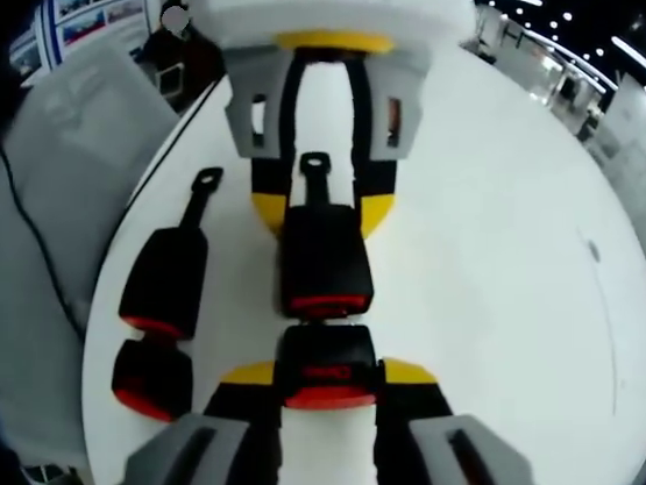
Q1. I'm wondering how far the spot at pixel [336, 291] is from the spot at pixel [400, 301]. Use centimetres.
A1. Estimated: 6 cm.

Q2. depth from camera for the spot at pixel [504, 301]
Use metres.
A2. I'd estimate 0.16 m.

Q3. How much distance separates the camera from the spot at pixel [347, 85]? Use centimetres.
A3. 34 cm.

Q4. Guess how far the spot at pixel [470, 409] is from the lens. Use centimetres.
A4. Estimated at 11 cm.

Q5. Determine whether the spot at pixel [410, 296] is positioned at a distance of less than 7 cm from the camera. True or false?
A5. False.

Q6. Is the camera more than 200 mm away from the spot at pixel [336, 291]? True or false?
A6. False.

